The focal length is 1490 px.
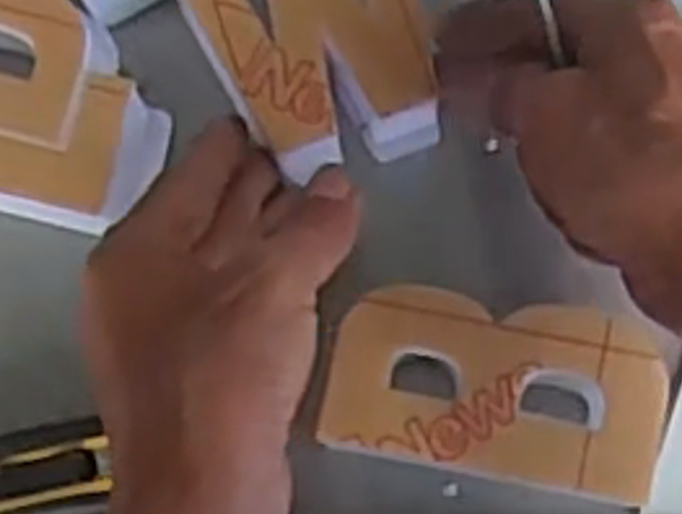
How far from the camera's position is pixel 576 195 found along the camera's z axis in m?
0.425

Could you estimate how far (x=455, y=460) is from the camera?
482mm

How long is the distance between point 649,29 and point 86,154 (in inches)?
7.37

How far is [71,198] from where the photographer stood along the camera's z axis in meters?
0.499

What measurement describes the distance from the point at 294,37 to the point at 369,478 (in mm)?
152

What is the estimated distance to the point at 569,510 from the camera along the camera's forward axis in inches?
20.24

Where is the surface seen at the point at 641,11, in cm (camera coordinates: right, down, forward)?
(8.7, -7.1, 43.7)

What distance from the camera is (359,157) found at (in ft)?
1.786

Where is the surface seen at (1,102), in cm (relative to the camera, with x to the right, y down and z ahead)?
(-11.4, -5.1, 50.7)

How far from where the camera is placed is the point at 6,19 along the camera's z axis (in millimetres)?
507

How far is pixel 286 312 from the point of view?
0.417 m

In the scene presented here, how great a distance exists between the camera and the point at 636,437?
1.576 feet

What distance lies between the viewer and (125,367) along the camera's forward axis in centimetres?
41.8

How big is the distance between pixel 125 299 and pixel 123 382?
2.4 cm

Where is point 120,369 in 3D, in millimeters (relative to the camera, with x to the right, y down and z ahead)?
(-62, 32, 419)
